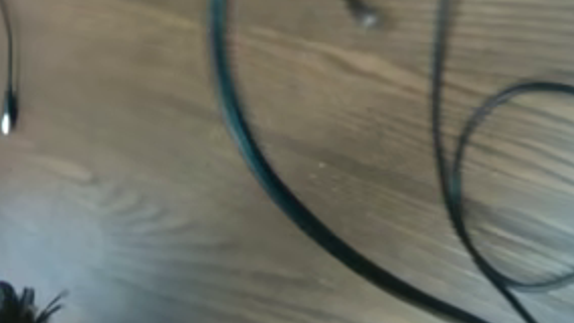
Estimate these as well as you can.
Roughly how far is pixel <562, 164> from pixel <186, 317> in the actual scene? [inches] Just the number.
12.8

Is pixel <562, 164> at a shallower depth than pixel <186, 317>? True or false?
true

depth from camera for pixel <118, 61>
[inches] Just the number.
24.3

